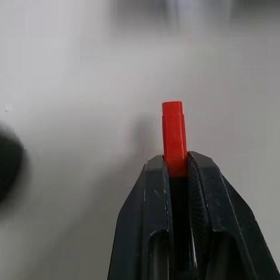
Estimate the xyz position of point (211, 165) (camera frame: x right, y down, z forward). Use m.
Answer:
(0.025, 0.009, 0.078)

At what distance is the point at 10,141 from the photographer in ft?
0.491

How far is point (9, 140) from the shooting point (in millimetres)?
151

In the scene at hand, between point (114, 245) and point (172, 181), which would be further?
point (172, 181)

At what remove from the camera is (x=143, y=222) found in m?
0.061

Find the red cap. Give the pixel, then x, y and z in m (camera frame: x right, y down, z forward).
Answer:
[173, 134], at (0.013, -0.002, 0.092)

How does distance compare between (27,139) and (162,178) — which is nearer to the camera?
(162,178)

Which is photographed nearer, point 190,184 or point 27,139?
point 190,184

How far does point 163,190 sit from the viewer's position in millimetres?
69

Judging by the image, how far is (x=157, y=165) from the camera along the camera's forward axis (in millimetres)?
82

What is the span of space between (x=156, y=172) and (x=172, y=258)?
0.087 feet

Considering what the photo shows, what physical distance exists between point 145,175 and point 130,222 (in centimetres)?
1.8

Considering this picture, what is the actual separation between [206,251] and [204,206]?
0.037ft

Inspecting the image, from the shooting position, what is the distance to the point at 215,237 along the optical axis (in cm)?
5.8

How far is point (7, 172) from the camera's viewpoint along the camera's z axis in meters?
0.140

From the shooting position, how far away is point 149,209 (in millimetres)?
64

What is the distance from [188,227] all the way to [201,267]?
0.73 inches

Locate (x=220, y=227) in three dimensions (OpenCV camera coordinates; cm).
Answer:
(2.1, 2.2, 5.8)
